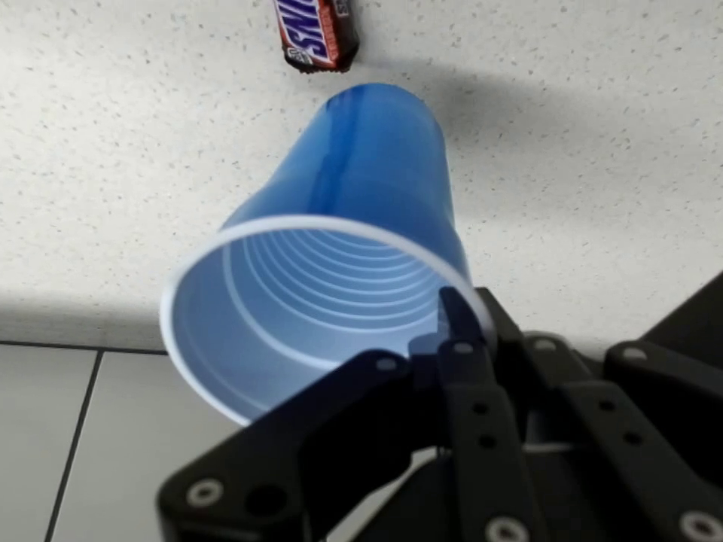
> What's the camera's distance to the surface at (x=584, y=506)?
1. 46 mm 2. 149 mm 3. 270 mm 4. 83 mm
4.
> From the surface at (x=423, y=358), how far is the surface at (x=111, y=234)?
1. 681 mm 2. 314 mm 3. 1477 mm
2.
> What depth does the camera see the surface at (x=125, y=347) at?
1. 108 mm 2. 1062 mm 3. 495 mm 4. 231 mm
3.
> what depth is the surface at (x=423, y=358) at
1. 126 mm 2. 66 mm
1.
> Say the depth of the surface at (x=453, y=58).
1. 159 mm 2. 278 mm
2.
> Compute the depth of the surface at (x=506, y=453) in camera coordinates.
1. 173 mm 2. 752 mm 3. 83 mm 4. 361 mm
3.
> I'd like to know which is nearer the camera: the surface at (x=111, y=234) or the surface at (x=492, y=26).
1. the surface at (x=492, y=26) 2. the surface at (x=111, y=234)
1.
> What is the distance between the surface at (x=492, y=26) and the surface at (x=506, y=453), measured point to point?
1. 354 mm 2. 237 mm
2.
